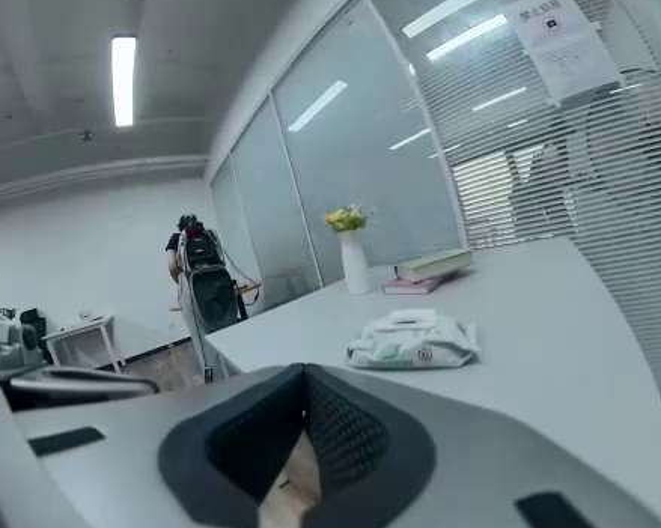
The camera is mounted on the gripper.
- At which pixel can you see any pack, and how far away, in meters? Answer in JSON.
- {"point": [411, 339], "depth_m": 0.32}
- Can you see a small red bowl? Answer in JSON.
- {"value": false}
